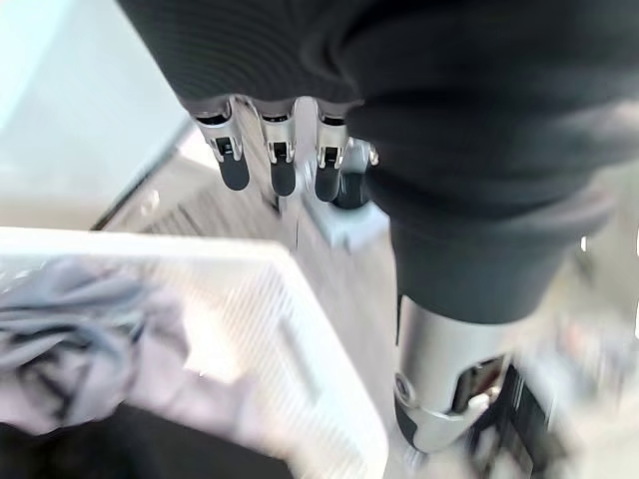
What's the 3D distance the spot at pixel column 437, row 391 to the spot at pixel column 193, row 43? 11.5 cm.
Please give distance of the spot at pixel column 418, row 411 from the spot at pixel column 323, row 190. 13.1 cm.
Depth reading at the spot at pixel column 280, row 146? 17.4 cm.
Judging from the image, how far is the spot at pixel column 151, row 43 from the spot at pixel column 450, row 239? 8.0 cm.
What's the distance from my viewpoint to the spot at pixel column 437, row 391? 10.1 cm.
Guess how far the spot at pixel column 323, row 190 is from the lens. 19.3 cm.
